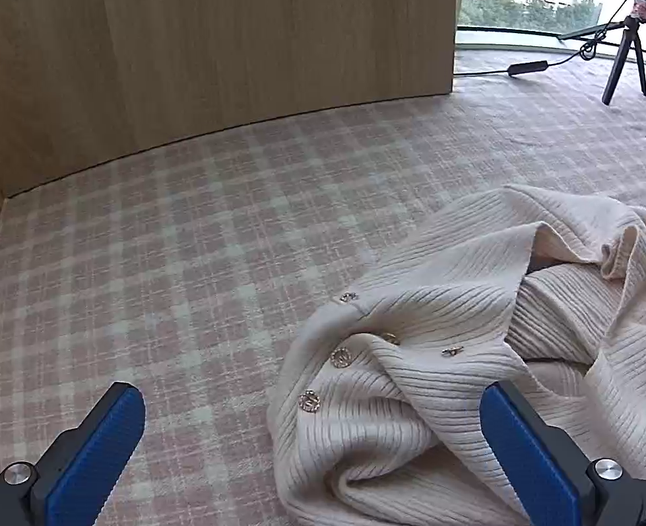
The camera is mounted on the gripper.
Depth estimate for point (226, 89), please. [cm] Approximately 38.2cm
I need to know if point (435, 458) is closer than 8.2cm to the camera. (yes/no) No
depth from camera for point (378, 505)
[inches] Approximately 7.2in
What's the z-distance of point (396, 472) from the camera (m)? Approximately 0.197m
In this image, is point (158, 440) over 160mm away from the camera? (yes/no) Yes
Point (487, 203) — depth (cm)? Approximately 27.5cm
